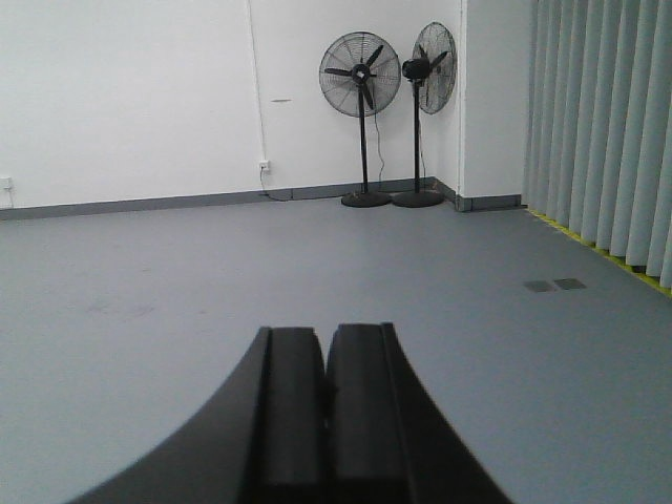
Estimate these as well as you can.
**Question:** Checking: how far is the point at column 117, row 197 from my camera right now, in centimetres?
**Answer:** 420.5 centimetres

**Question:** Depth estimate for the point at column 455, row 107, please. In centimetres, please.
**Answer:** 354.5 centimetres

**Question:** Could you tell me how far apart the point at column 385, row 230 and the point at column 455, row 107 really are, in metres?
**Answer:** 1.002 metres

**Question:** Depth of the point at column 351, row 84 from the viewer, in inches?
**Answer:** 155.8 inches

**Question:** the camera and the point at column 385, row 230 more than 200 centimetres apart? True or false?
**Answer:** true

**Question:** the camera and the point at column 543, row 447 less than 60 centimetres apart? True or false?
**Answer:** false

